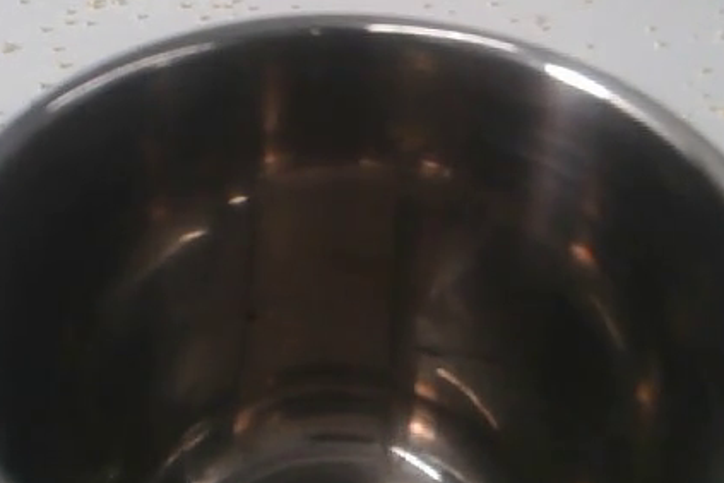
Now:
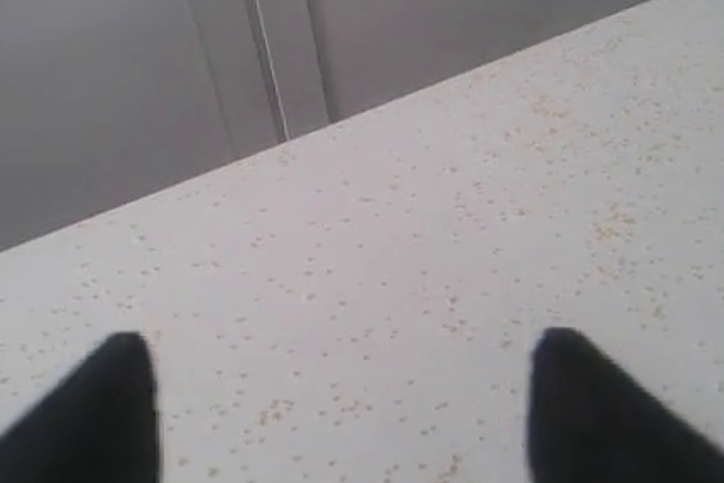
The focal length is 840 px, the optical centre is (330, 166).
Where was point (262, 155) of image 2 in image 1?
out of view
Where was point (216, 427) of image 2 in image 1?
[31, 1]
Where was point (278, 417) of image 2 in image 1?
[123, 1]
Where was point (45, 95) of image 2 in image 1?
out of view
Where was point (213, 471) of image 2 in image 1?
[15, 46]
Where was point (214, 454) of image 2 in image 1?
[22, 29]
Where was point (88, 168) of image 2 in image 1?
out of view
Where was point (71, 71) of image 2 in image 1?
out of view
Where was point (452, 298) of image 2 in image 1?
out of view
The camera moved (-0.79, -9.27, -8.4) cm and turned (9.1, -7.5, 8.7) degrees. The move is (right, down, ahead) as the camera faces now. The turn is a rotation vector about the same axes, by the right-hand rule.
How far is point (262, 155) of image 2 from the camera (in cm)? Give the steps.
In image 1: out of view, so can't triangulate
Depth ≈ 44.0 cm
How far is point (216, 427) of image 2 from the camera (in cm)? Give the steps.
In image 1: (31, 1)
Lens distortion: small
Corrected for the turn = (31, 1) rotated by (-9.1, 7.5, -8.7) degrees = (143, 176)
Disparity in y = 176 − 427 = -251 px
Pixels from centre = 176 − 166 = 10 px
Depth = (focal length × move down − pixels from centre × move ahead) ÷ disparity = (840 × (-9.27) − 10 × (-8.4)) ÷ (-251) = (-7786.8 − (-84)) ÷ (-251) = -7702.8 ÷ (-251) = 30.7 cm
